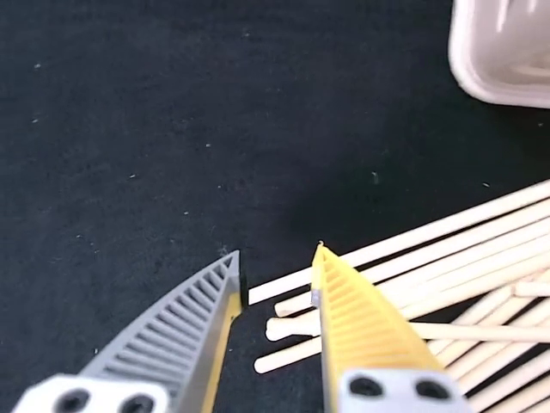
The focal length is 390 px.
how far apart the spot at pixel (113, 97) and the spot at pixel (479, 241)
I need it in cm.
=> 14.9 cm
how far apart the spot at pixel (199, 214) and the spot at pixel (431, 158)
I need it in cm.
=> 9.1 cm
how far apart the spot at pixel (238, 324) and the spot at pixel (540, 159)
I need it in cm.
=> 13.1 cm
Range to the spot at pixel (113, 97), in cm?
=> 14.9 cm
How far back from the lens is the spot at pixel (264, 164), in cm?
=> 15.0 cm
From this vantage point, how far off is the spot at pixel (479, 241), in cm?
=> 14.8 cm
